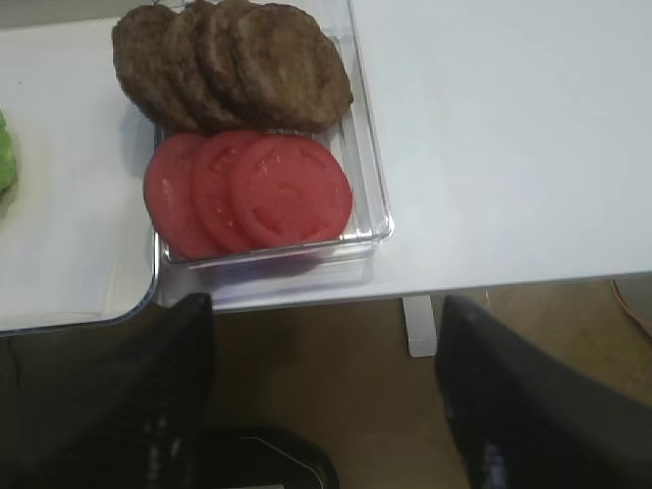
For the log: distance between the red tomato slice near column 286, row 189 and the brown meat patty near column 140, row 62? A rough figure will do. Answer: 4 inches
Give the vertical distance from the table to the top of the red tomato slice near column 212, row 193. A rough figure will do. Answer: 2 inches
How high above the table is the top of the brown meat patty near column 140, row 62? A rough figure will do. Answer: 3 inches
